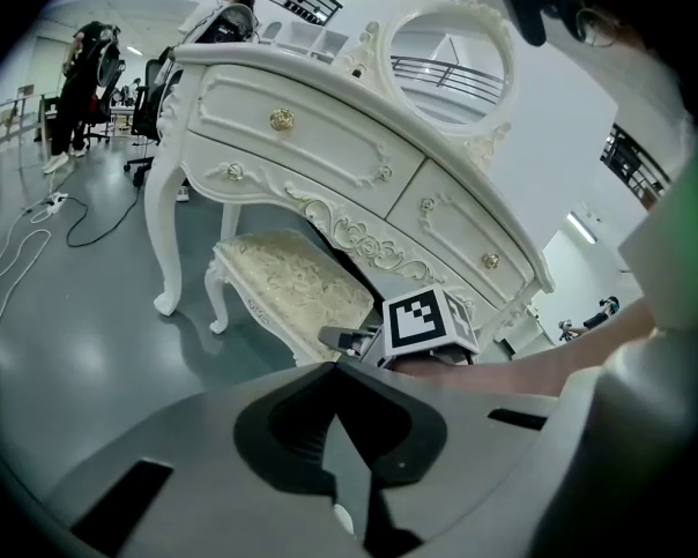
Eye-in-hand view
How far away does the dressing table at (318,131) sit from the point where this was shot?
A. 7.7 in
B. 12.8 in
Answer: A
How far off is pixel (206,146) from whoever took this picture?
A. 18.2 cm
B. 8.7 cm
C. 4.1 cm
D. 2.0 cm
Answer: A
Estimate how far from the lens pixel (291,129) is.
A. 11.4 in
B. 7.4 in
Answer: B
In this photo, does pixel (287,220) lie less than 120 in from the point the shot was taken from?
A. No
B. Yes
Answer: B
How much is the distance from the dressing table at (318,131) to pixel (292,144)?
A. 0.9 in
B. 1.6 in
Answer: B
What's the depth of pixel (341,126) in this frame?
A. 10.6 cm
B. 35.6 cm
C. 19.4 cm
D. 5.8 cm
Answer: C
